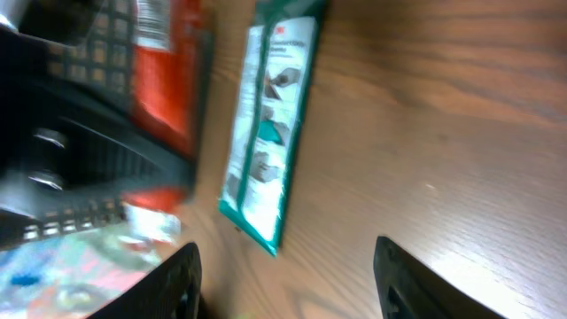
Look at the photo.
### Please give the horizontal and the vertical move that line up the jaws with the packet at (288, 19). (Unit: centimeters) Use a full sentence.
Centering the claw on the packet at (288, 19) means moving it 0.6 cm right and 8.0 cm up.

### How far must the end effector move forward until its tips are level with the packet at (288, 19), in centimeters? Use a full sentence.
The gripper's remaining advance to be level with the packet at (288, 19) is 27.5 cm.

